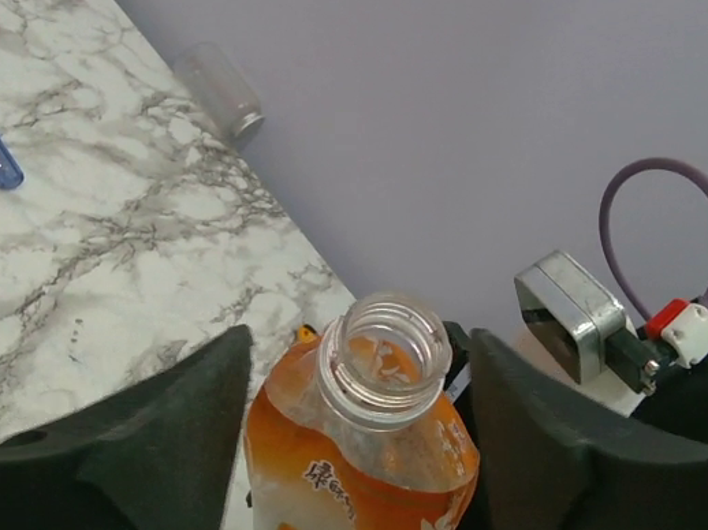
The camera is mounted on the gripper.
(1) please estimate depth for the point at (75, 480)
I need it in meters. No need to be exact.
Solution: ~0.07 m
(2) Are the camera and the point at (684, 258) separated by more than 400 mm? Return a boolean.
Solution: true
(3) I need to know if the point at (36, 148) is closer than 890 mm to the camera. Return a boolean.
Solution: true
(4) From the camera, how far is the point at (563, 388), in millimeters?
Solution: ~98 mm
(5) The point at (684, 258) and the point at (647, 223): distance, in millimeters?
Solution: ~64 mm
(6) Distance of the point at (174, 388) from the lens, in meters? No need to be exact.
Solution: ~0.10 m
